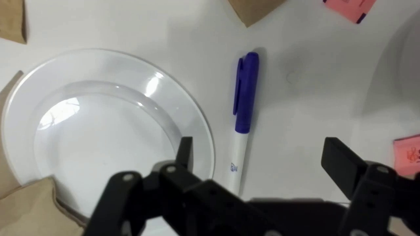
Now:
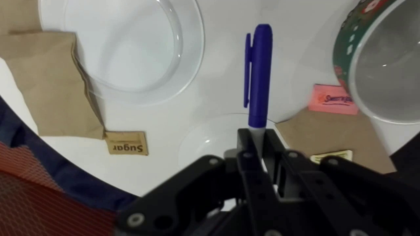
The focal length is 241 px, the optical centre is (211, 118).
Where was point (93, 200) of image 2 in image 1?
out of view
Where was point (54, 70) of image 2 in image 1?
[46, 227]
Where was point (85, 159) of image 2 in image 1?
out of view
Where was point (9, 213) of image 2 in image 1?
out of view
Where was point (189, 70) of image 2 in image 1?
[213, 175]
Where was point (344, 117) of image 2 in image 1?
out of view
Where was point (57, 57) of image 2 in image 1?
[44, 212]
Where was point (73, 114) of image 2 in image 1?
out of view
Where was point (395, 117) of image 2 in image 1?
out of view
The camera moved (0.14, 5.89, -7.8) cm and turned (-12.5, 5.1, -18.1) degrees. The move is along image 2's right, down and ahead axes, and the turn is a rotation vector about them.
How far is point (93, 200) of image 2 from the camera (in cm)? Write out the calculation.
Match in image 1: out of view, so can't triangulate
Estimated depth ≈ 69.3 cm
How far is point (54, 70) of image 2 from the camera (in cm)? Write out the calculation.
Match in image 1: (46, 227)
Lens distortion: small
Corrected for the turn = (46, 227) rotated by (12.5, -5.1, 18.1) degrees = (3, 115)
Parallax in x = 3 - 54 = -51 px
Pixels from centre = 3 - 211 = -208 px
Depth = (focal length · move right - pixels from centre · move ahead) / parallax = (241 · 0.14 - (-208) · (-7.8)) / (-51) = (33.74 - 1622.4) / (-51) = -1588.66 / (-51) = 31.2 cm
